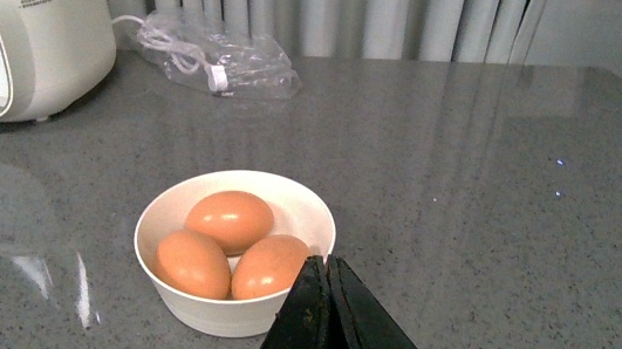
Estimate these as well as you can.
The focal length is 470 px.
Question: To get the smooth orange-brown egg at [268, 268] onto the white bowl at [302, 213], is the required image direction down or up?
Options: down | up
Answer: up

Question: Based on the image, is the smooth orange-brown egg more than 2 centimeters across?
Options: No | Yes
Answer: Yes

